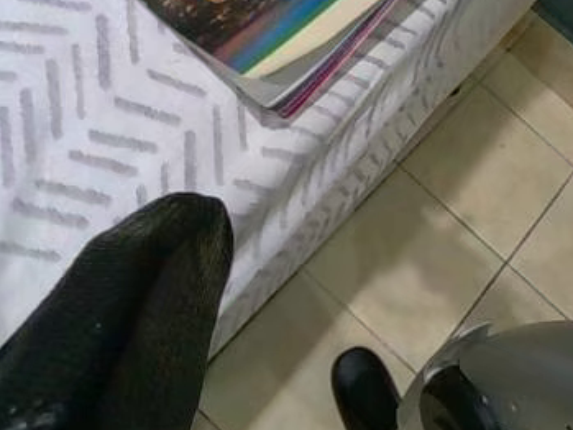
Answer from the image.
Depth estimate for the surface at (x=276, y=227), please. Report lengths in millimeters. Looking through the camera, the surface at (x=276, y=227) is about 384 mm away.
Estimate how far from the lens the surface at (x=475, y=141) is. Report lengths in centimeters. In camera coordinates, the surface at (x=475, y=141) has a depth of 86.5 cm.
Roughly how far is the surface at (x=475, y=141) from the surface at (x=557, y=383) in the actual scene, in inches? The distance of the surface at (x=475, y=141) from the surface at (x=557, y=383) is about 23.1 in.
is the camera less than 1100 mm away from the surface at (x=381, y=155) yes
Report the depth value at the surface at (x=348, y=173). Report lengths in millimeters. In this image, the depth of the surface at (x=348, y=173) is roughly 431 mm.
